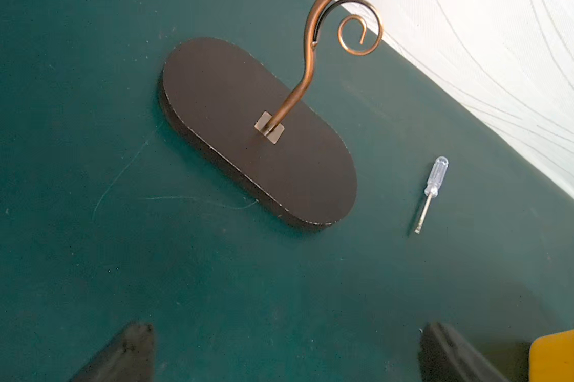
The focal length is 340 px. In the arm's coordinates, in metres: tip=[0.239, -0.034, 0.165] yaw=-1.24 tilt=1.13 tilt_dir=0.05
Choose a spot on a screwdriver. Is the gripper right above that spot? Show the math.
Screwdriver: pixel (434, 180)
Where the gripper would land: (155, 373)
Error right in the picture ≈ 0.308 m
Error up in the picture ≈ 0.206 m
Picture right, in the arm's axes = (cos(yaw), sin(yaw)) = (cos(-1.24), sin(-1.24)) = (0.325, -0.946)
Picture up, in the arm's axes = (-sin(yaw), cos(yaw)) = (0.946, 0.325)
Move = error right × picture right + error up × picture up = 0.308 × (0.325, -0.946) + 0.206 × (0.946, 0.325) = (0.295, -0.224) m
Goal = tip + move = (0.239, -0.034) + (0.295, -0.224) = (0.534, -0.258) m
Distance to move = √(0.295² + (-0.224)²) = 0.370 m
Lined up (within 0.02 m)? 0.370 ≥ 0.02, so no
